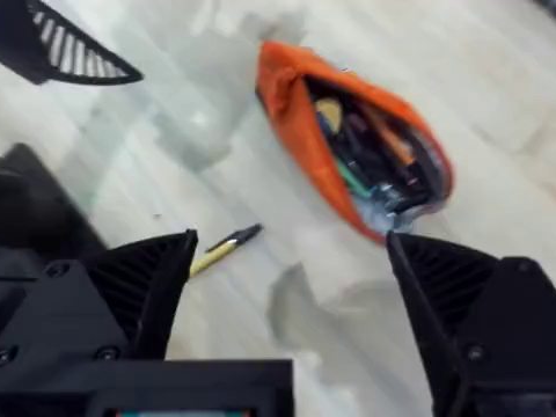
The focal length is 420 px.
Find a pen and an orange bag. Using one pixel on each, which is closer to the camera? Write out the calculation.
Pen: pixel (217, 253), depth ≈ 45.1 cm
Orange bag: pixel (299, 79), depth ≈ 36.9 cm
Compare the depths: 36.9 < 45.1
Closer to the camera: orange bag
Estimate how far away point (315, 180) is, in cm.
38.4
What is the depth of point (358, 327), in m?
0.424
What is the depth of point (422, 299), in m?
0.139
